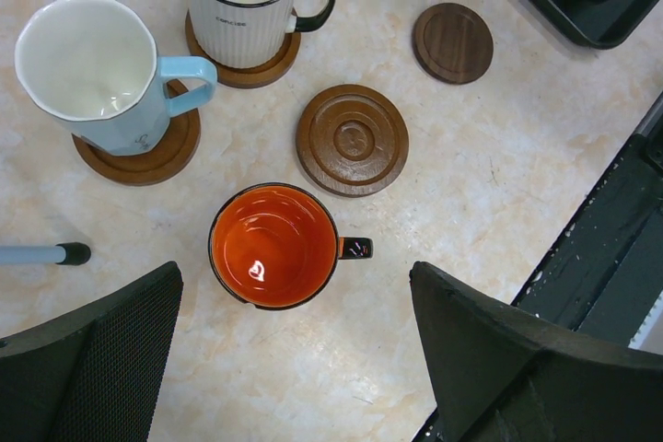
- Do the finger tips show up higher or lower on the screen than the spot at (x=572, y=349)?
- Higher.
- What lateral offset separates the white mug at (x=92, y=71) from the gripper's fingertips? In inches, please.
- Left 6 in.
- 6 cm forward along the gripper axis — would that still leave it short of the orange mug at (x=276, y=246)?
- Yes.
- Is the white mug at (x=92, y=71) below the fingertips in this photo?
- No.
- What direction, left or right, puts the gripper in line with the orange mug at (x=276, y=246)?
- Left.
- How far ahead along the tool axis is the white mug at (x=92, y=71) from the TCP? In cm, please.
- 20 cm.
